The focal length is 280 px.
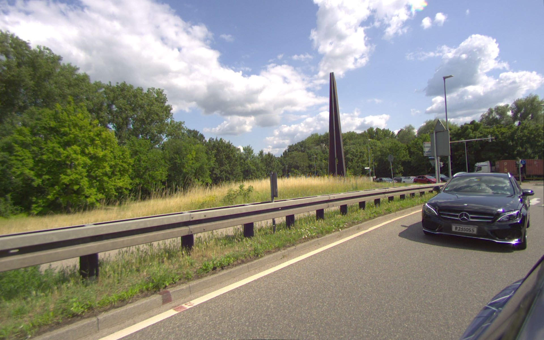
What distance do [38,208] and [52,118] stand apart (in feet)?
38.5

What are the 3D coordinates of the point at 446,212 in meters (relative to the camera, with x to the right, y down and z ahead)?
(3.76, 0.93, 5.94)

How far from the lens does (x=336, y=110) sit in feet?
99.2

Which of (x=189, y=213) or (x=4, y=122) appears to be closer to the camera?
(x=189, y=213)

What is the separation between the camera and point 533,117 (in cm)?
6901

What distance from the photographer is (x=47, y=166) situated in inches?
1399

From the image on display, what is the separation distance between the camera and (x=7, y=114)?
50.4 metres

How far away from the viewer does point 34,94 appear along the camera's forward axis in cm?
5417

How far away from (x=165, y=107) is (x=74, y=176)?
44507mm

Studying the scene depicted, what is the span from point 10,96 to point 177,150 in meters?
31.9

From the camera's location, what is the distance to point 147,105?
226ft

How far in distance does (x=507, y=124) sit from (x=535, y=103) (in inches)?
293

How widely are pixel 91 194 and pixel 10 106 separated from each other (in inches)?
1271

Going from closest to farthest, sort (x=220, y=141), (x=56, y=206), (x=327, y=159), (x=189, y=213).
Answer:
(x=189, y=213), (x=327, y=159), (x=56, y=206), (x=220, y=141)

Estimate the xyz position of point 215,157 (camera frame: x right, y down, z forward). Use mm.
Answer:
(-13578, -2258, 71914)

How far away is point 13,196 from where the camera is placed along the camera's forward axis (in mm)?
36551

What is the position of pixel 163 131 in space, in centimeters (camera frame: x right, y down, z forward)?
(-2679, -880, 7183)

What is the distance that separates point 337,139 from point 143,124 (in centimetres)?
5471

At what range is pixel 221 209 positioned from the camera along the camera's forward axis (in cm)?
1079

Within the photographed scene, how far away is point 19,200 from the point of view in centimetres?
3665

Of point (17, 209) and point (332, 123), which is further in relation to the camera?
point (17, 209)

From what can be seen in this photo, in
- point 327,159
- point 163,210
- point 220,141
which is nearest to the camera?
point 163,210

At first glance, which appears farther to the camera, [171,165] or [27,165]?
[171,165]
